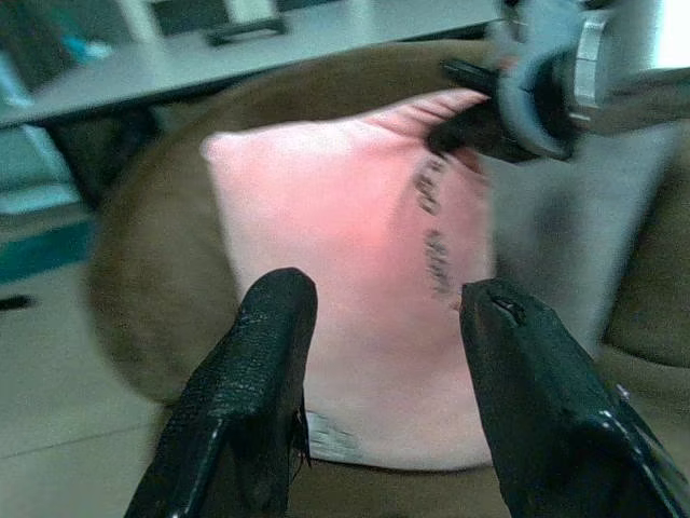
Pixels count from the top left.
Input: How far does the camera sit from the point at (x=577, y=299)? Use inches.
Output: 19.0 inches.
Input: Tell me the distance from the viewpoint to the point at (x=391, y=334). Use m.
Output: 0.401 meters.
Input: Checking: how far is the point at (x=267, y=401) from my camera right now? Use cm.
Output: 6.1 centimeters.
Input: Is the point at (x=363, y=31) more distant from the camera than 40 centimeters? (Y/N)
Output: Y.
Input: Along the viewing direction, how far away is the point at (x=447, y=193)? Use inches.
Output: 14.1 inches.
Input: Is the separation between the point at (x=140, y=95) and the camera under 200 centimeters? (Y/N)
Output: Y.
